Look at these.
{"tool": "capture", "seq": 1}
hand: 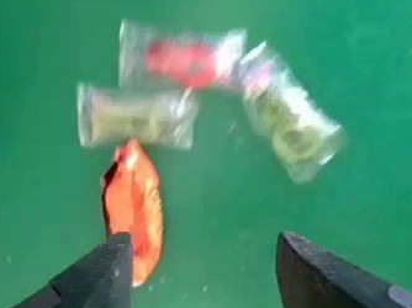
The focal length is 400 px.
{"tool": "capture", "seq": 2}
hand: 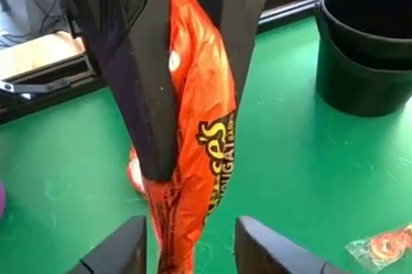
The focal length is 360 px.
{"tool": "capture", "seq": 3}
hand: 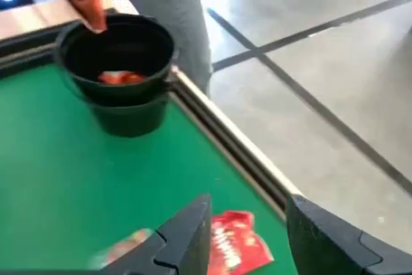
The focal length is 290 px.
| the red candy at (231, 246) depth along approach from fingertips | 20 cm |
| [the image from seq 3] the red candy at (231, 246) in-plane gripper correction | 1 cm left / 16 cm down |
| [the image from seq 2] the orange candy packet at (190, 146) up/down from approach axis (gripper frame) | 3 cm up |
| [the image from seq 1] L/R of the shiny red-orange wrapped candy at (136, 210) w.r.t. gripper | left |
